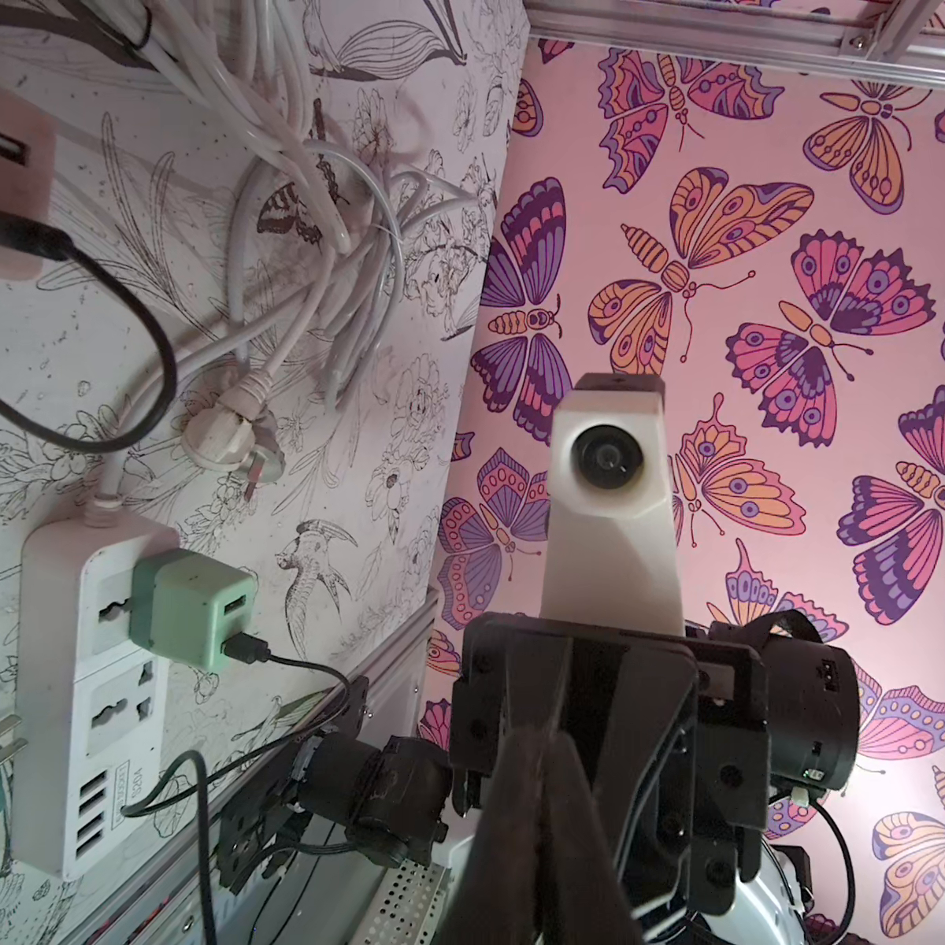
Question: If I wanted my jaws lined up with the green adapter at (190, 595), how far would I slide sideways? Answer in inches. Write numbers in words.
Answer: Left six inches

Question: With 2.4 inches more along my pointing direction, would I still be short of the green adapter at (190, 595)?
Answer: Yes

